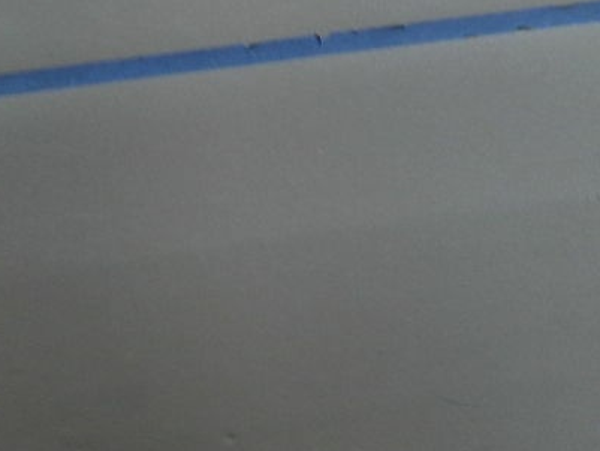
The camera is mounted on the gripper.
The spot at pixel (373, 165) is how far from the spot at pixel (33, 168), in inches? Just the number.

5.6

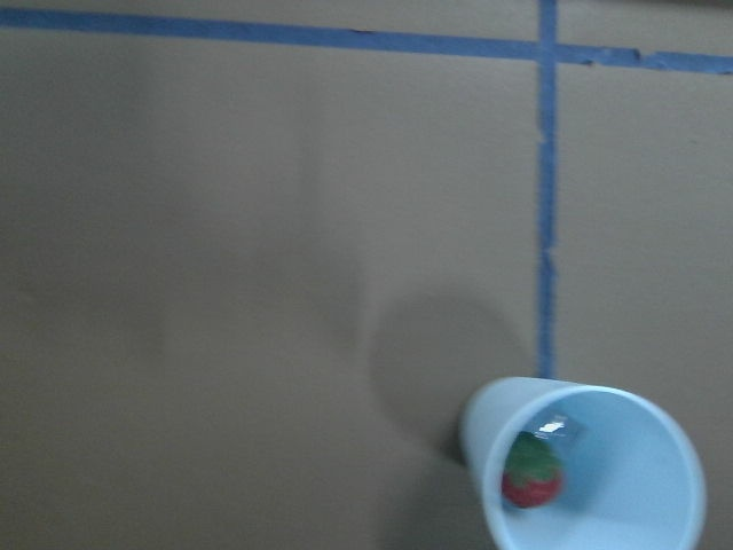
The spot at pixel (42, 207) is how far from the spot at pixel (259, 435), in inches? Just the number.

6.5

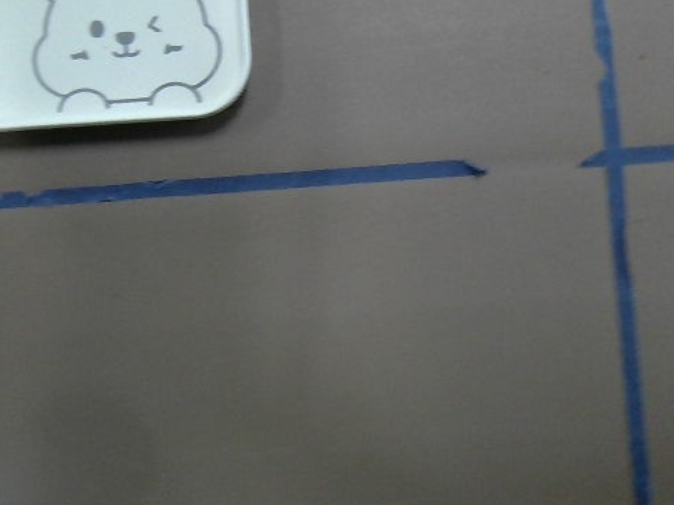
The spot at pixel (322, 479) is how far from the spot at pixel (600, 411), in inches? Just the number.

6.5

